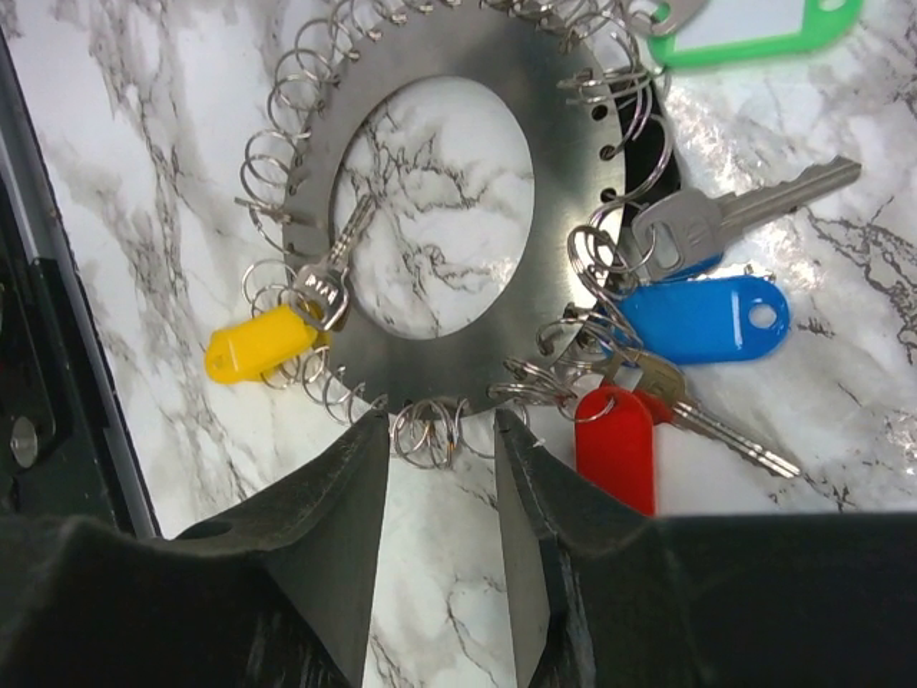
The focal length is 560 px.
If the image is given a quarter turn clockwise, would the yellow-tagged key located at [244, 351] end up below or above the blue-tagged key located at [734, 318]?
above
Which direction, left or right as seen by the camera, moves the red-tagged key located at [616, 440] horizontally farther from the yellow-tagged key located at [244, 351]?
right
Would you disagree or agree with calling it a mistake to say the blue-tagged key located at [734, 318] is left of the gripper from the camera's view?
agree
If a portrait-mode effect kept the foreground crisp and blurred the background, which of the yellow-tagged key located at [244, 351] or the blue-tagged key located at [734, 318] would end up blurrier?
the yellow-tagged key
